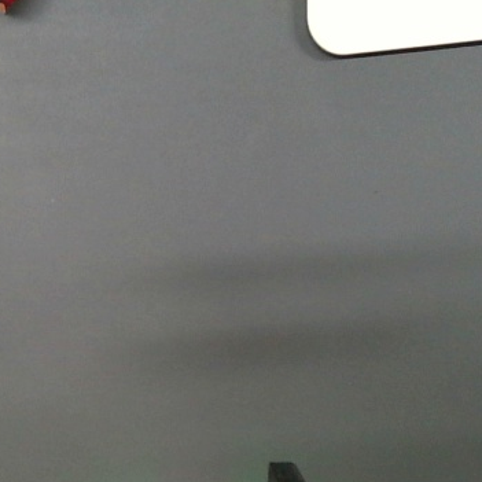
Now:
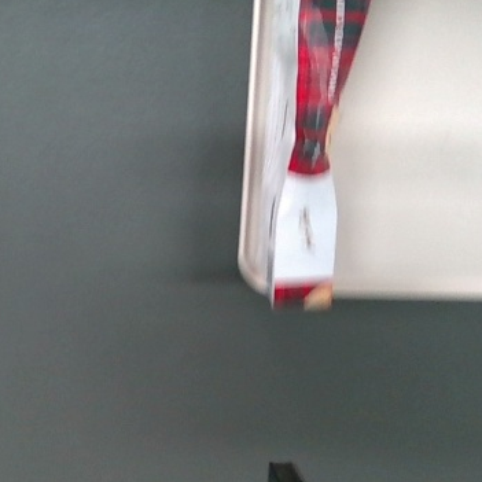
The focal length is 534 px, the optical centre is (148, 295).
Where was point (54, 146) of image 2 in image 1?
out of view
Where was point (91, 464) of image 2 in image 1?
[196, 226]
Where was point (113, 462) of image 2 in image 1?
[216, 219]
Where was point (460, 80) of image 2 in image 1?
out of view
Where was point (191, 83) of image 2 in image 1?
out of view
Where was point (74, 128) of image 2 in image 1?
out of view
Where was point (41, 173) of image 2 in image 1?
out of view
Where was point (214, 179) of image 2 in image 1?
out of view
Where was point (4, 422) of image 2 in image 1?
[115, 188]
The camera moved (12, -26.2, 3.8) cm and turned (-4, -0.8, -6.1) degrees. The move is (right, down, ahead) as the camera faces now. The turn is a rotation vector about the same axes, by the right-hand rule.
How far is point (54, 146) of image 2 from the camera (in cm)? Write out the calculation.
Same point in image 1: out of view, so can't triangulate
Estimated depth ~ 38.9 cm
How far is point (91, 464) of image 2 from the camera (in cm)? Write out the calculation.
Same point in image 1: (196, 226)
Lens distortion: small
Without the rotation = (196, 226) rotated by (4, 0.8, 6.1) degrees = (213, 194)
Parallax in y = 194 - 464 = -270 px
Pixels from centre = 194 - 295 = -101 px
Depth = (focal length * move down - pixels from centre * move ahead) / parallax = (534 * (-26.2) - (-101) * 3.8) / (-270) = (-13990.8 - (-383.8)) / (-270) = -13607 / (-270) = 50.4 cm
